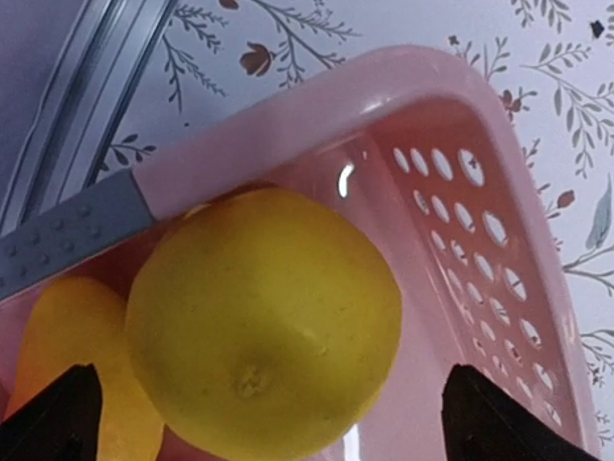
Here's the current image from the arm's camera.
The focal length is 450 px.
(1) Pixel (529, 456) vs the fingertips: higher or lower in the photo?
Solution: In the photo, pixel (529, 456) appears lower than the fingertips.
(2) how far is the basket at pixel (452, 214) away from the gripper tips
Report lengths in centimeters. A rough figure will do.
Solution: I'd put it at 7 cm.
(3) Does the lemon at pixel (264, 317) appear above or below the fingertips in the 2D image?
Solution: In the 2D image, the lemon at pixel (264, 317) is above the fingertips.
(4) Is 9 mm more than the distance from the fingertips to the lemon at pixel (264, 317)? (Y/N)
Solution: N
